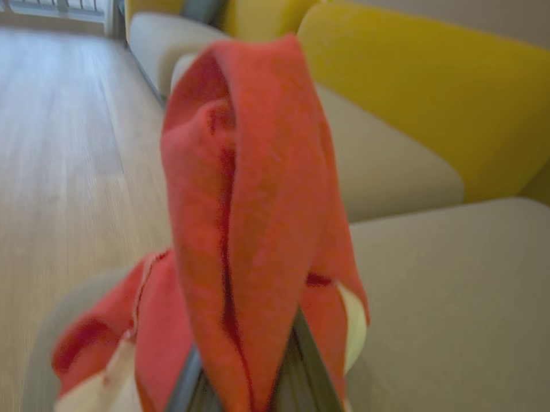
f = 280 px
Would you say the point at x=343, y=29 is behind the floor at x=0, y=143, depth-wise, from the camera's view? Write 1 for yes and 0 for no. 1
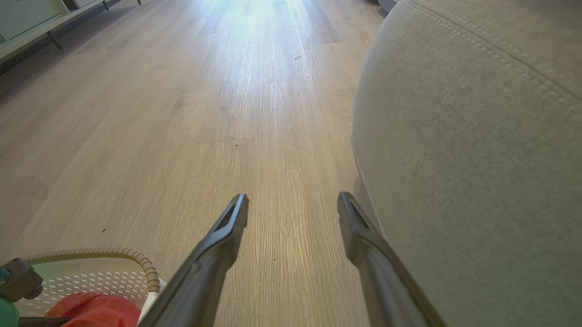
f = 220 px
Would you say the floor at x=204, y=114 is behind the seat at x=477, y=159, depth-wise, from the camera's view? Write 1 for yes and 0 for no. 1
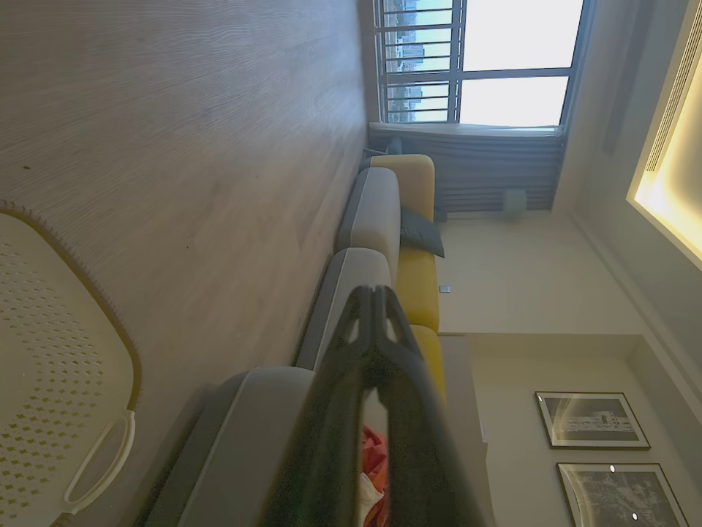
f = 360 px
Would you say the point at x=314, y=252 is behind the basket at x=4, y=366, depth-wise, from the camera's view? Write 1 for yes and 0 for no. 1
